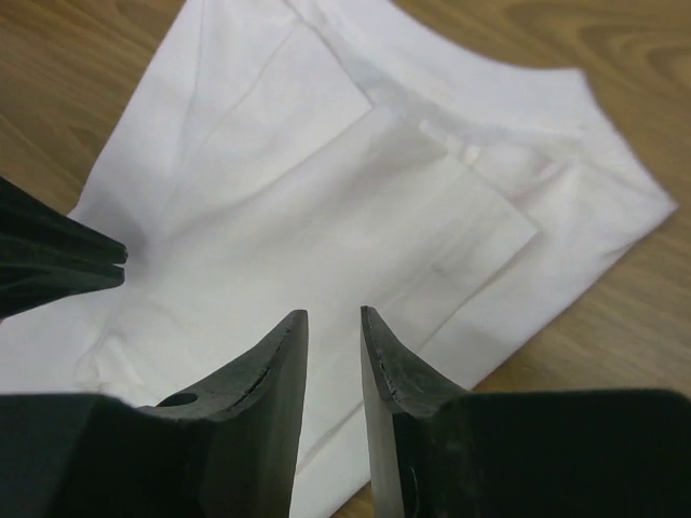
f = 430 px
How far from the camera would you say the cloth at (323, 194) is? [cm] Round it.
Approx. 23 centimetres.
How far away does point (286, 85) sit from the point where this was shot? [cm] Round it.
Approx. 24 centimetres.
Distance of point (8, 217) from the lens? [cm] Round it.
Approx. 19 centimetres.
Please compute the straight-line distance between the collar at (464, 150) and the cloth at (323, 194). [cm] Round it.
Approx. 8 centimetres.
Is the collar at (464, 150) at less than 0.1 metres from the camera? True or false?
False.
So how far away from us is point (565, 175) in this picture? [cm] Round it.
Approx. 19 centimetres.
